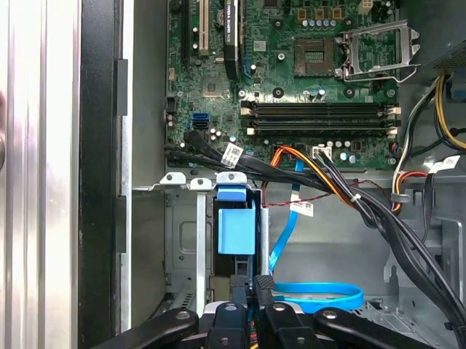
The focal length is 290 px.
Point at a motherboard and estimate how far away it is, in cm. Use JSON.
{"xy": [256, 81], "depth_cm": 30.7}
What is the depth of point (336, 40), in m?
0.304
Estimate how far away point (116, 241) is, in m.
0.157
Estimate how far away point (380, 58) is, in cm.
30.1
